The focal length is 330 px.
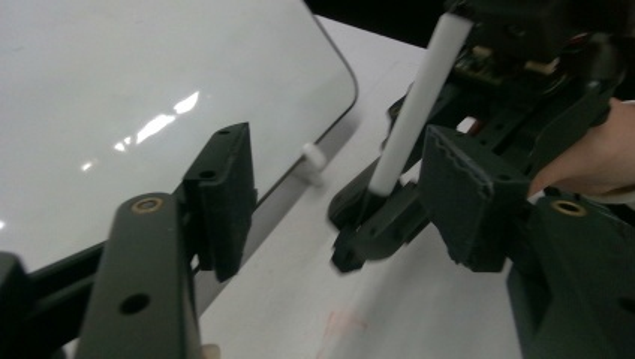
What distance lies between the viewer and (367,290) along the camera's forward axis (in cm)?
22.0

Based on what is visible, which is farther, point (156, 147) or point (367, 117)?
point (367, 117)

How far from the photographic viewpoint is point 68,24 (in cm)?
17.8

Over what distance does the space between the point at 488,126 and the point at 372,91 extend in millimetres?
256

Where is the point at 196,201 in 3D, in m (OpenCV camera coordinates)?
(-0.030, 0.005, 0.081)

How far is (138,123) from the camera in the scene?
0.187 m

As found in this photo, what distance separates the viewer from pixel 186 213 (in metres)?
0.080

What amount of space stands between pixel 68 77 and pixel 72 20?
3.5 cm

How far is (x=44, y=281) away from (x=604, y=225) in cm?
12.0

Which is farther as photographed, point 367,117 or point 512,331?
point 367,117

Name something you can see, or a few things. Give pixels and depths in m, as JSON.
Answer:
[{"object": "small white nub", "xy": [313, 159], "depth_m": 0.254}]

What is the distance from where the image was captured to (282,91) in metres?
0.260

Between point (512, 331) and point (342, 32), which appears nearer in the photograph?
point (512, 331)

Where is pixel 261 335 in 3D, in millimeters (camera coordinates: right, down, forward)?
(-34, 94, 195)

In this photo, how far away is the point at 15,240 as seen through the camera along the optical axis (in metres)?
0.144

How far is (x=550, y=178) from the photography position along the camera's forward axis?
159mm

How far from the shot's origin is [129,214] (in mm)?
72

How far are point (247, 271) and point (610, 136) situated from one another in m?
0.216
